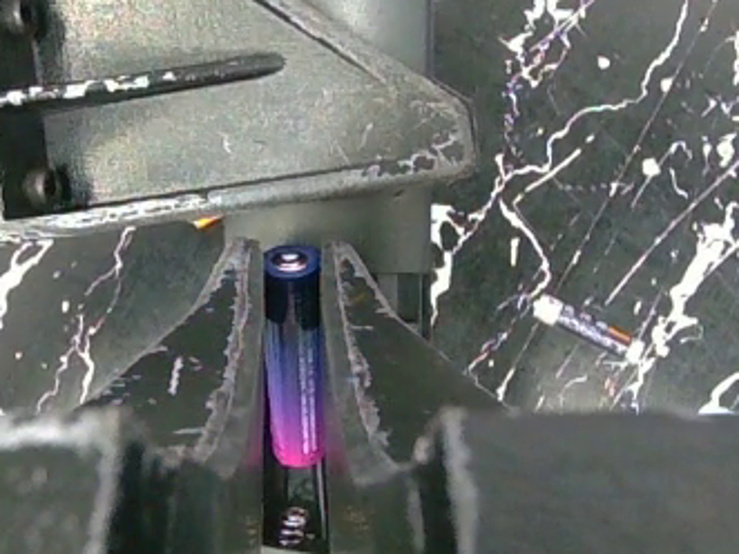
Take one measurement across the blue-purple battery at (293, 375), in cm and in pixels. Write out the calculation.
Physical size ≈ 3.4 cm
Edges: (293, 246), (293, 467)
Size in pixels = 467 − 246 = 221 px
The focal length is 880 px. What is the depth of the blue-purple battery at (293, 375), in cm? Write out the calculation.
Depth = focal length × physical size ÷ size in pixels = 880 × 3.4 ÷ 221 = 13.5 cm
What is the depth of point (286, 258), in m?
0.14
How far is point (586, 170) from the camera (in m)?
0.36
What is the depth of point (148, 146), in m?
0.15
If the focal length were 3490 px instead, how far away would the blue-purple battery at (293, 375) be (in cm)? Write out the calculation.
Depth = focal length × physical size ÷ size in pixels = 3490 × 3.4 ÷ 221 = 53.7 cm
